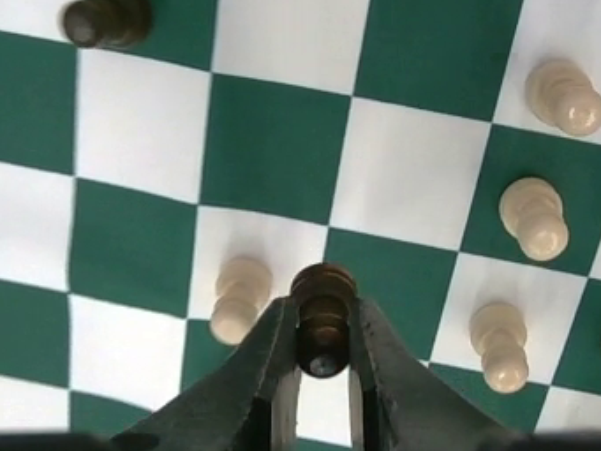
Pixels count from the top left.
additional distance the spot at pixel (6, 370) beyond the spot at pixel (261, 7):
5.3 cm
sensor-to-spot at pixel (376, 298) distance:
20.1 cm
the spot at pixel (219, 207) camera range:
19.6 cm
